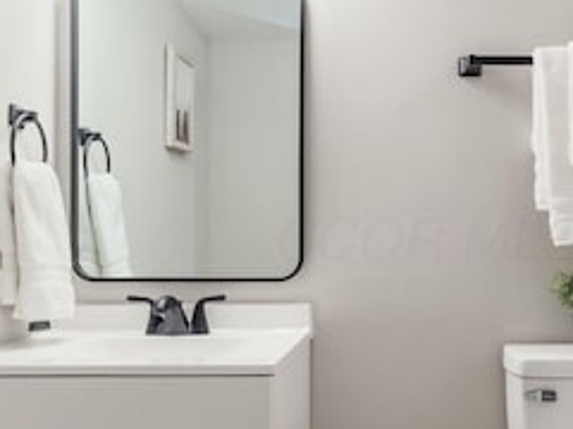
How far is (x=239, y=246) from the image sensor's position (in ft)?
6.61

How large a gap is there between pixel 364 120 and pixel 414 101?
0.43ft

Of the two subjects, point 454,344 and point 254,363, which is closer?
point 254,363

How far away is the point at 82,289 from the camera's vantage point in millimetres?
2078

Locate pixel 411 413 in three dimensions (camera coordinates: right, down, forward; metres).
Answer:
(0.31, 0.49, 1.95)

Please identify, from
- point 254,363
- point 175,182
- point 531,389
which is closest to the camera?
point 254,363

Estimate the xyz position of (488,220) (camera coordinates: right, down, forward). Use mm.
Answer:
(500, 15, 1935)

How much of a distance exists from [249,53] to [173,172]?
0.34 meters

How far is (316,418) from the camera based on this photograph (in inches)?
78.5

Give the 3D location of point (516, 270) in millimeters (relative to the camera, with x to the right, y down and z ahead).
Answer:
(570, 139, 1920)

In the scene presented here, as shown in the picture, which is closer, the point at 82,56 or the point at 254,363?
the point at 254,363

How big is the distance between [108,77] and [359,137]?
623 millimetres

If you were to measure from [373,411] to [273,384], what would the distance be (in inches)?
23.7

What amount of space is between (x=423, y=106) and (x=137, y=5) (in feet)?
2.43

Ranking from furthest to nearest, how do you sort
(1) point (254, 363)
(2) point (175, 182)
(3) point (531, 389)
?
1. (2) point (175, 182)
2. (3) point (531, 389)
3. (1) point (254, 363)

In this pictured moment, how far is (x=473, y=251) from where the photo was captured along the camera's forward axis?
1.94 meters

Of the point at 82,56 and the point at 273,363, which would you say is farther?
the point at 82,56

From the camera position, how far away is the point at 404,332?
6.44 feet

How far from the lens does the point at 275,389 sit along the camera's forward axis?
1.46m

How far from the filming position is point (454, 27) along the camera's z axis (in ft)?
6.41

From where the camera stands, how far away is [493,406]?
6.29 ft

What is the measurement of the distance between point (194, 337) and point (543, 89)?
98cm

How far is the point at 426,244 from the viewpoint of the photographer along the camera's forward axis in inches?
77.1
